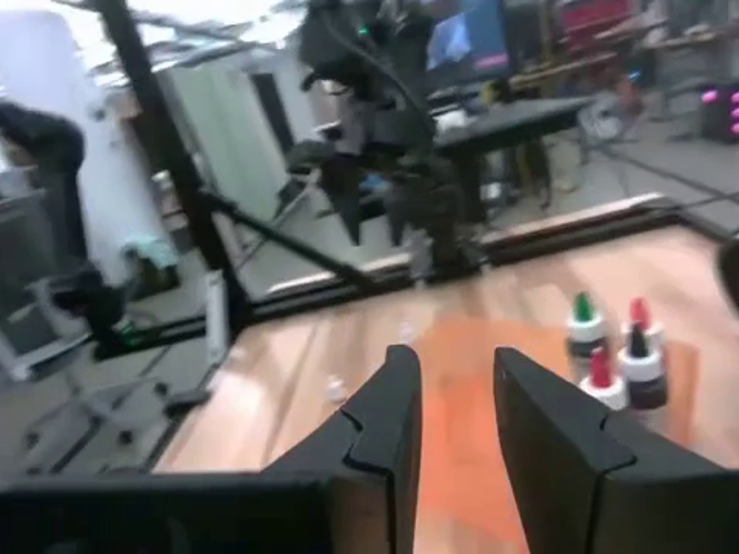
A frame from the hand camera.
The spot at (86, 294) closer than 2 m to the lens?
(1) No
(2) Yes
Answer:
2
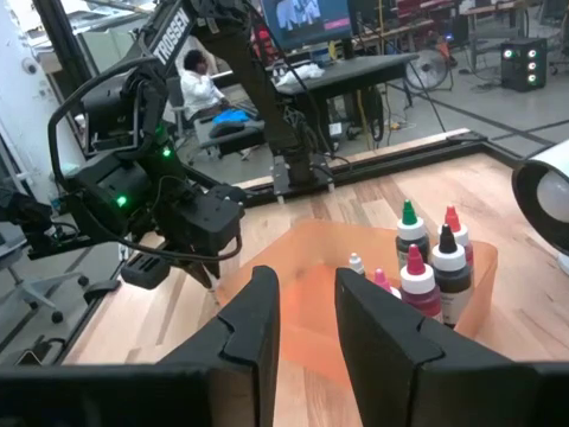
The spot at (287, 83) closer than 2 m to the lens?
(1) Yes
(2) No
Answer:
1
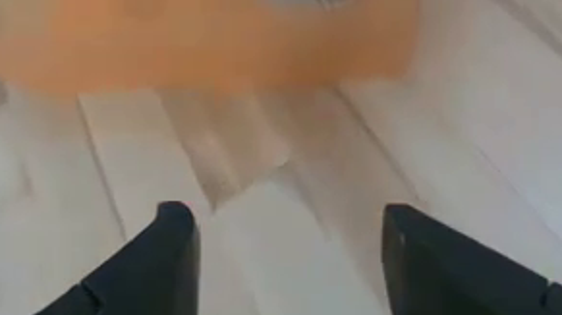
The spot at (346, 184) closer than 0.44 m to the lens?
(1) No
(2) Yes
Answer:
2
